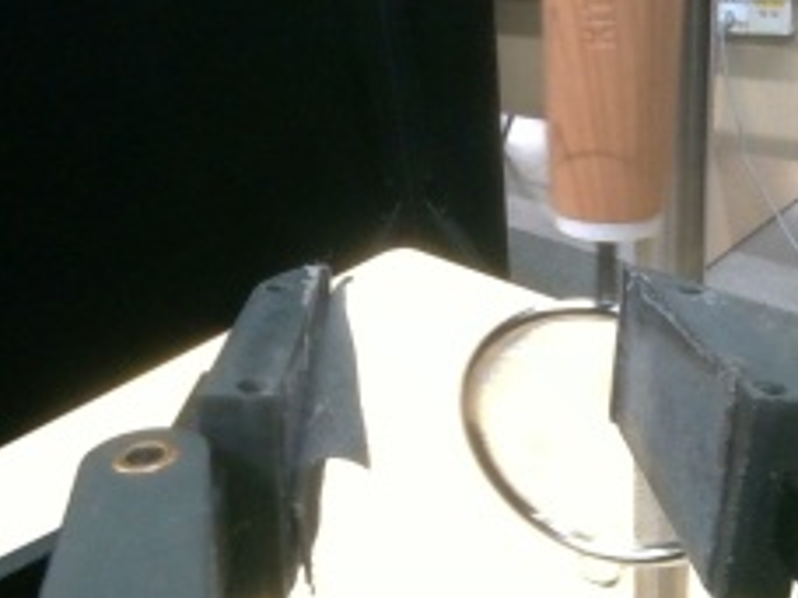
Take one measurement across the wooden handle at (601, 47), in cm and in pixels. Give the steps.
Real size: about 2.3 cm
Edge pixels: (547, 47), (684, 47)
Apparent size = 684 - 547 = 137 px
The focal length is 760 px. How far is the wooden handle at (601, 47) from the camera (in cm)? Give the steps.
Distance = focal length * real size / apparent size = 760 * 2.3 / 137 = 12.8 cm
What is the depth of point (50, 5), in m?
1.10
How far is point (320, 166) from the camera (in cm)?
146.2
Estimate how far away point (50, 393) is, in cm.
123.4
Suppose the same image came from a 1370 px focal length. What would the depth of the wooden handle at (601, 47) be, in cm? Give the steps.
Distance = focal length * real size / apparent size = 1370 * 2.3 / 137 = 23.0 cm
